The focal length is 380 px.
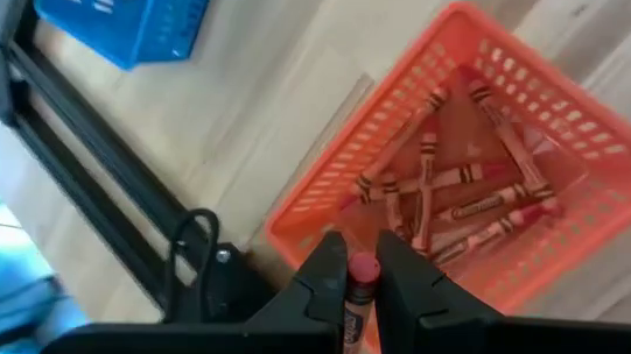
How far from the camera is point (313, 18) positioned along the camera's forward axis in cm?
25.1

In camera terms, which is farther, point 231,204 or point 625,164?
point 231,204

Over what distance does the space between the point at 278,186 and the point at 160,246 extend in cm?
13.0

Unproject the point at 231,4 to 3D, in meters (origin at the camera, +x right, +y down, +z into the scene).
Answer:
(-0.061, -0.126, 0.278)

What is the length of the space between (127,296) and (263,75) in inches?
9.83

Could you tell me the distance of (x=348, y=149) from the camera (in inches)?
8.01

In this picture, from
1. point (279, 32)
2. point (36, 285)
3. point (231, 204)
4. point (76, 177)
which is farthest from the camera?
point (36, 285)

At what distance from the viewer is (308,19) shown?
0.829 ft

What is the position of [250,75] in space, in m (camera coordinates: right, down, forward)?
(-0.047, -0.074, 0.277)

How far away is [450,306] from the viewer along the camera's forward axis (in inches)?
2.52

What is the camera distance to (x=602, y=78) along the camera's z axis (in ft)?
0.608

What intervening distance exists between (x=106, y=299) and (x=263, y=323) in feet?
1.276

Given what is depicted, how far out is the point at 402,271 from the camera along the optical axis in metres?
0.079

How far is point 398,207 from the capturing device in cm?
23.1

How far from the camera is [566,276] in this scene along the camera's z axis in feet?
0.658

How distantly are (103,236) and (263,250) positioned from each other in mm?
169

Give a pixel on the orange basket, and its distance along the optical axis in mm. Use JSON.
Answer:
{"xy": [552, 125], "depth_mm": 183}

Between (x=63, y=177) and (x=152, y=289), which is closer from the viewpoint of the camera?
(x=152, y=289)
